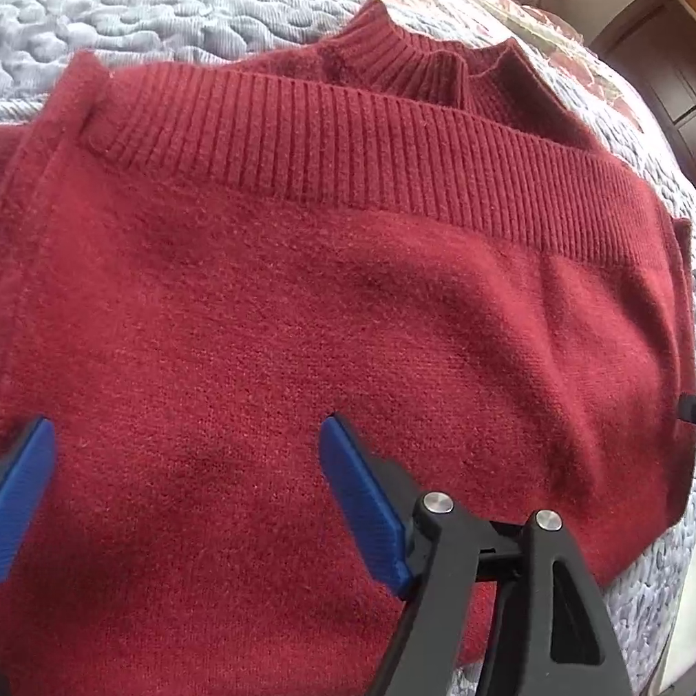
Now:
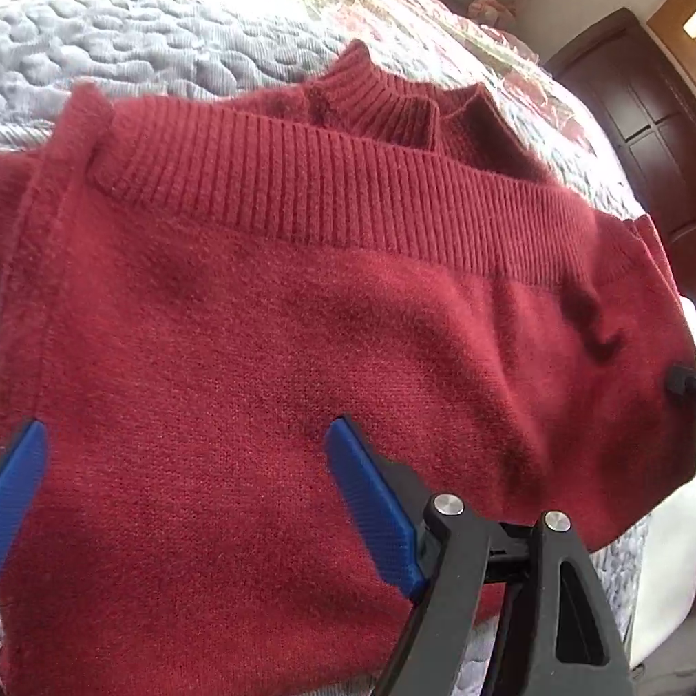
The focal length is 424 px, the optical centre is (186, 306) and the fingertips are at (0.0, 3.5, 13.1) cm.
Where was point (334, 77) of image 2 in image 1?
[349, 34]
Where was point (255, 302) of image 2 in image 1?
[258, 267]
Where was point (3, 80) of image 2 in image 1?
[10, 60]
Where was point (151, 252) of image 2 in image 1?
[145, 215]
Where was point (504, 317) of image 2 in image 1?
[551, 294]
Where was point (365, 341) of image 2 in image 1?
[385, 312]
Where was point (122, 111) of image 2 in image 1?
[122, 76]
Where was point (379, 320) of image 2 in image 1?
[401, 288]
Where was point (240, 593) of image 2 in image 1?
[224, 594]
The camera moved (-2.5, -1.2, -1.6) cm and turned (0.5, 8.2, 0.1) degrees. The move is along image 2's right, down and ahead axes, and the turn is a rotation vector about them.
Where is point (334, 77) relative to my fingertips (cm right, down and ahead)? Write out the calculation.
Same point in image 1: (349, 34)
Lens distortion: too large to triangulate
Depth by eye ≈ 20.9 cm
Right of the camera ≈ 8.5 cm
Down from the camera ≈ -13.3 cm
Offset = (right, down, depth) - fingertips = (8.5, -13.3, 20.9) - (0.0, 3.5, 13.1) = (8.5, -16.8, 7.8) cm
Between the fingers? no
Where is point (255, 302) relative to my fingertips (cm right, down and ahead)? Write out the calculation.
Same point in image 1: (258, 267)
Lens distortion: small
Without the rotation = (258, 267) rotated by (-0.5, -8.2, -0.1) degrees = (197, 271)
Disparity in x = 197 - 255 = -58 px
Pixels from centre = 197 - 186 = 11 px
Depth = (focal length × move right - pixels from centre × move ahead) / disparity = (424 × (-2.5) - 11 × (-1.6)) / (-58) = (-1060 - (-17.6)) / (-58) = -1042.4 / (-58) = 18.0 cm
Right of the camera = (x - centre x) × depth / focal length = (255 - 186) × 18.0 / 424 = 2.9 cm
Down from the camera = (y - centre y) × depth / focal length = (302 - 306) × 18.0 / 424 = -0.2 cm
Offset = (right, down, depth) - fingertips = (2.9, -0.2, 18.0) - (0.0, 3.5, 13.1) = (2.9, -3.7, 4.9) cm
Between the fingers? no
